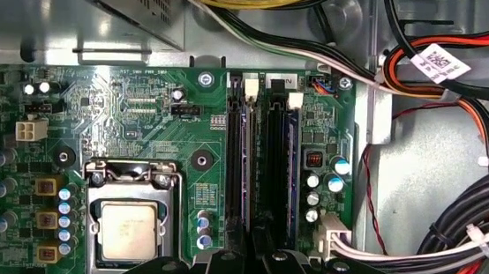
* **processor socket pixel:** (x=130, y=225)
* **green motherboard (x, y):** (x=156, y=119)
